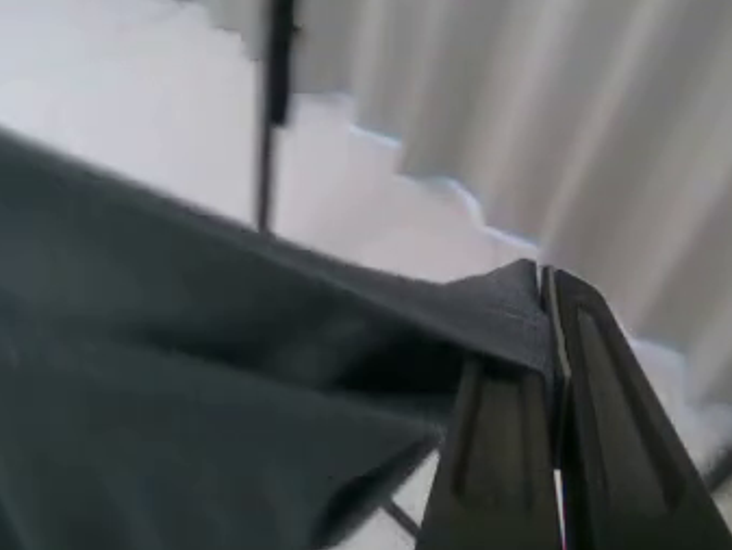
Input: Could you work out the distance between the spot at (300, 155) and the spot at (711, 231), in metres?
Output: 0.92 m
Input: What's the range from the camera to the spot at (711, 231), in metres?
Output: 1.18 m
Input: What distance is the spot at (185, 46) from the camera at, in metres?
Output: 1.85 m
